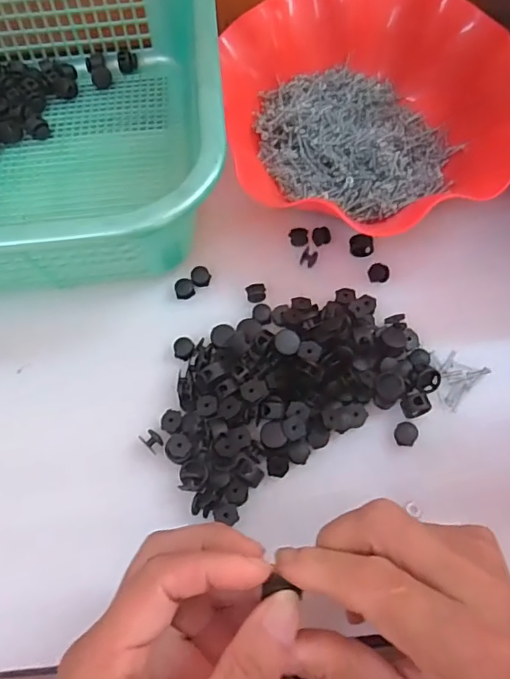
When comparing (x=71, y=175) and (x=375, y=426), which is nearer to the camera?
(x=375, y=426)

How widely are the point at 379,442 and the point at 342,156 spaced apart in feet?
0.671

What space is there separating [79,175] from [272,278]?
0.187 metres

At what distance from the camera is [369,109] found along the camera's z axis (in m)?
0.415

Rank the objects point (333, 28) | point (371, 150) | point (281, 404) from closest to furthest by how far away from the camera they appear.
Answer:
point (281, 404) < point (371, 150) < point (333, 28)

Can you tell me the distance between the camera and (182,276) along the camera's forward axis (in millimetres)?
378

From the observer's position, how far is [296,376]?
1.096 ft

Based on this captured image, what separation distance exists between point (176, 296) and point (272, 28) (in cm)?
22.7

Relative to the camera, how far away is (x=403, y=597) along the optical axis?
195mm

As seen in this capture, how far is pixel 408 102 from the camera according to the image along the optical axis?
425 millimetres

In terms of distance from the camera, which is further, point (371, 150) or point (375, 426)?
point (371, 150)

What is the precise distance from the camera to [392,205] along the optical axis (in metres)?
0.361

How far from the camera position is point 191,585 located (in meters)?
0.208

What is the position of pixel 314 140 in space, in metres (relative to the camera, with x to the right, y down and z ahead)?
(0.044, -0.147, 0.388)

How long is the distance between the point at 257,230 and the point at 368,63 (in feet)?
0.586

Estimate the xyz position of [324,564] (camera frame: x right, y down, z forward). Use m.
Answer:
(0.027, 0.087, 0.211)

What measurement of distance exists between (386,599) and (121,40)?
0.473 meters

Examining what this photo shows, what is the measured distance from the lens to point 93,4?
1.439ft

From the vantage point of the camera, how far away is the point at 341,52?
1.396ft

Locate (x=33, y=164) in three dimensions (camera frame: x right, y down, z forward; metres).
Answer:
(-0.179, -0.142, 0.428)

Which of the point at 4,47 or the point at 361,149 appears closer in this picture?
the point at 361,149

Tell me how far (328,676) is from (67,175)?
385mm

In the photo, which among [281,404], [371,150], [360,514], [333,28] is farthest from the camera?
[333,28]
